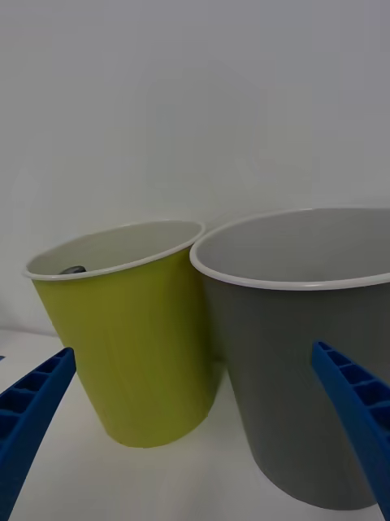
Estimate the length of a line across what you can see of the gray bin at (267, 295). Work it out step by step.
Actual size ≈ 27.7 cm
Edge pixels: (290, 212), (290, 493)
Size in the image = 493 - 212 = 281 px
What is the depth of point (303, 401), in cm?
23.8
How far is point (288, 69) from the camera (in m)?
0.311
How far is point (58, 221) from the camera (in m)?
0.523
